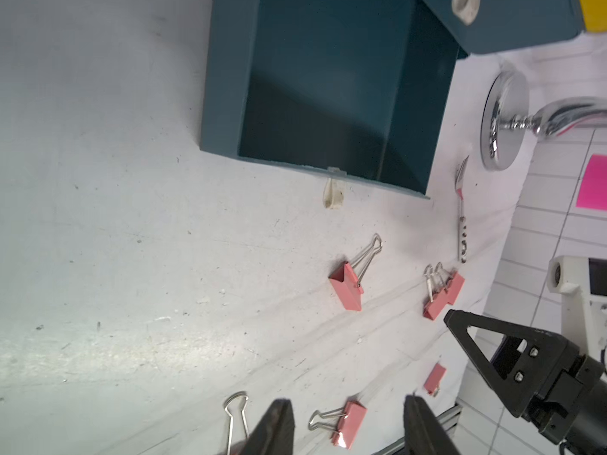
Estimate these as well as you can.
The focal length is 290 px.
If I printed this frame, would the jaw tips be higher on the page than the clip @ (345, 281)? no
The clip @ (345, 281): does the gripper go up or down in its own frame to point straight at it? down
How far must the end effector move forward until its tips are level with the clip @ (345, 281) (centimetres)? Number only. 18.8
